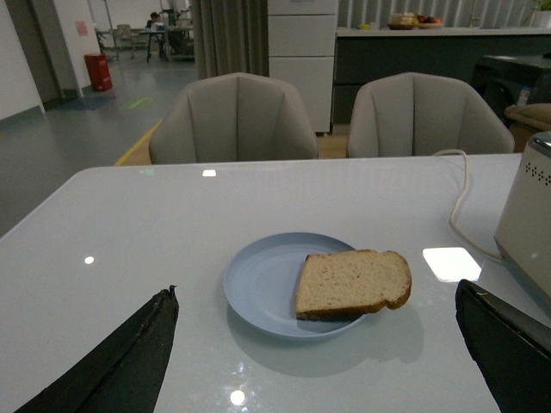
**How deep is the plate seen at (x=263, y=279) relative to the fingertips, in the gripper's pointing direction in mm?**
Around 293 mm

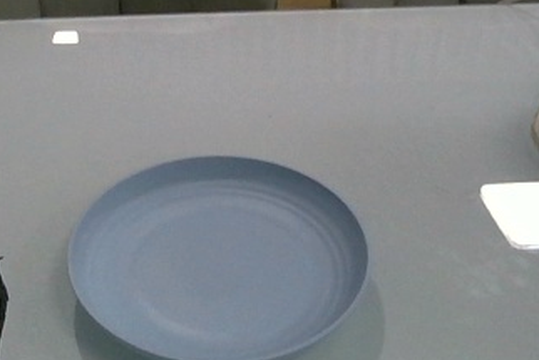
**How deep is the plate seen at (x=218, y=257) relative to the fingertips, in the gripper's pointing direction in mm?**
Around 279 mm

